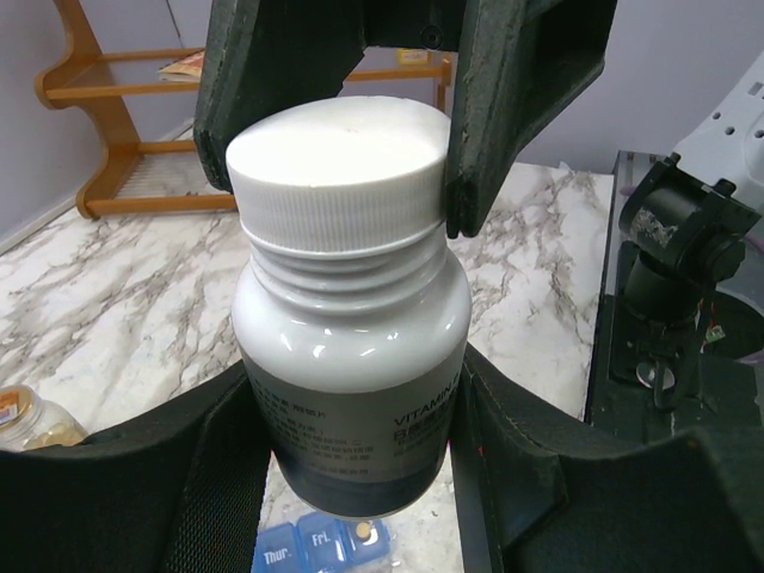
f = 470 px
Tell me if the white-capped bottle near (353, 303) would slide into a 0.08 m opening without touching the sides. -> yes
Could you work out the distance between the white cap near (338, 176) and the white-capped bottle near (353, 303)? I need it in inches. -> Best guess: 0.9 in.
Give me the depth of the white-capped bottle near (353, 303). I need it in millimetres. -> 79 mm from the camera.
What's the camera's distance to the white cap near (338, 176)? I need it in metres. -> 0.067 m from the camera.
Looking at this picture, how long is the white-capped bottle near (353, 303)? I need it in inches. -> About 3.8 in, I think.
